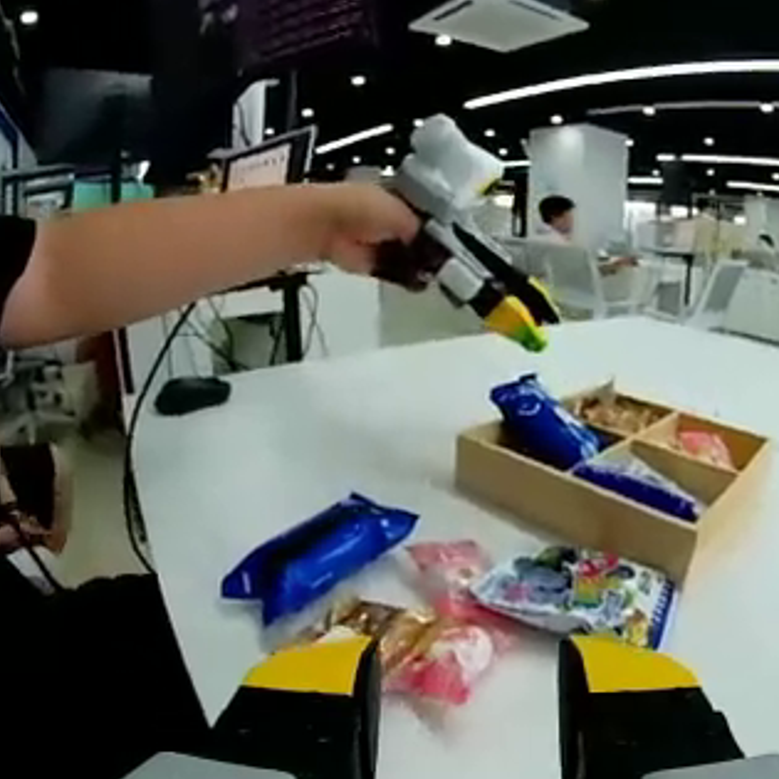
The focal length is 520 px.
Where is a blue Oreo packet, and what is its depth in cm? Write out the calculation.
Position in the image: (317, 555)
Opposite edges: (298, 524), (340, 583)
Apparent size = sqrt((340 - 298)^2 + (583 - 524)^2) = 72 px
Physical size: about 4.0 cm
Distance from the camera = focal length * physical size / apparent size = 520 * 4.0 / 72 = 28.9 cm
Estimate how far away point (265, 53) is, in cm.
72.4
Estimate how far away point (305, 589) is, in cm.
25.5
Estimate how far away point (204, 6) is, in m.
0.71
